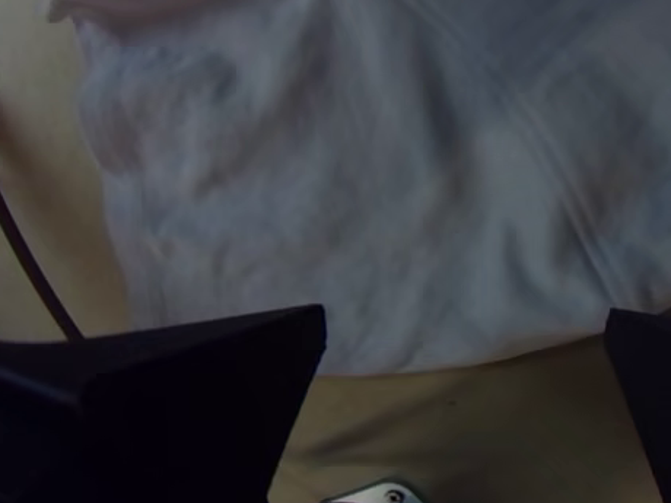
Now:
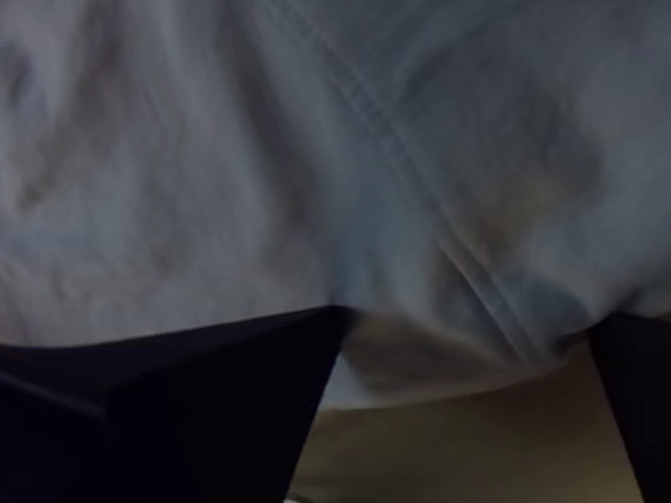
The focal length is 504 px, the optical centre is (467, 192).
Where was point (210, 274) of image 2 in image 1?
[378, 242]
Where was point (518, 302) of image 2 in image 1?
[616, 259]
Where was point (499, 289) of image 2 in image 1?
[603, 247]
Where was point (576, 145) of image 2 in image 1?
[653, 138]
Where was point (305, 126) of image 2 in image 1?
[470, 125]
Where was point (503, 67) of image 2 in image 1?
[604, 86]
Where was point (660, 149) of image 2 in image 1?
out of view
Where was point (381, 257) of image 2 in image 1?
[519, 222]
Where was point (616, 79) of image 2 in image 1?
out of view
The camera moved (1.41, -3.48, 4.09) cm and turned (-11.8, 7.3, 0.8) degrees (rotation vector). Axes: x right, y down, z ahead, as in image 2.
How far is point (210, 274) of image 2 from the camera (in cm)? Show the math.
In image 1: (378, 242)
Lens distortion: too large to triangulate
Depth by eye ≈ 10.6 cm
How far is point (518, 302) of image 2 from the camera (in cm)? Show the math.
In image 1: (616, 259)
Lens distortion: small
Corrected for the turn = (616, 259) rotated by (11.8, -7.3, -0.8) degrees = (548, 153)
Parallax in y = 153 − 302 = -149 px
Pixels from centre = 153 − 192 = -39 px
Depth = (focal length × move down − pixels from centre × move ahead) ÷ parallax = (504 × (-3.48) − (-39) × 4.09) ÷ (-149) = (-1753.92 − (-159.51)) ÷ (-149) = -1594.41 ÷ (-149) = 10.7 cm
